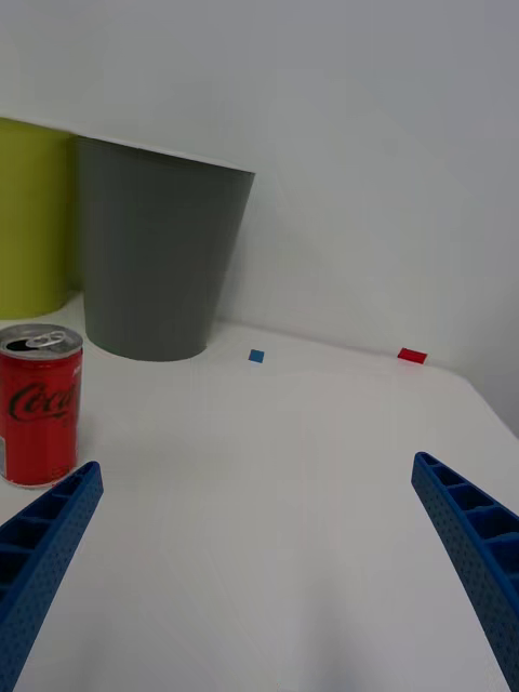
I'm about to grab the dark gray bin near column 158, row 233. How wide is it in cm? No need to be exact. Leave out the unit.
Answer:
17
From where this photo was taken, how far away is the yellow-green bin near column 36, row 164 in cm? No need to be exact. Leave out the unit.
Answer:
45
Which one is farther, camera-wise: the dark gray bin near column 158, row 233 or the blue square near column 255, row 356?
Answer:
blue square
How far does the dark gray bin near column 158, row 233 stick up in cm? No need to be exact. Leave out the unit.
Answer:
22
